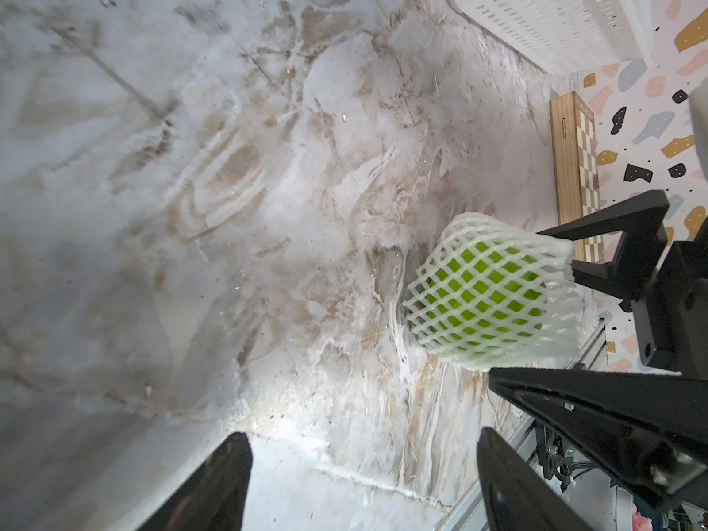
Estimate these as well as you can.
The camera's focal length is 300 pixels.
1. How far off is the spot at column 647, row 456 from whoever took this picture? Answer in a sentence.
From where the picture was taken, the spot at column 647, row 456 is about 11.3 cm away.
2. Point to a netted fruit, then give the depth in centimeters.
column 483, row 294, 16.1 cm
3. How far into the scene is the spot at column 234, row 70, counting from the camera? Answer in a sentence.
The spot at column 234, row 70 appears at a camera distance of 13.2 cm.
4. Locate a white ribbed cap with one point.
I can't tell, because I don't see any white ribbed cap.
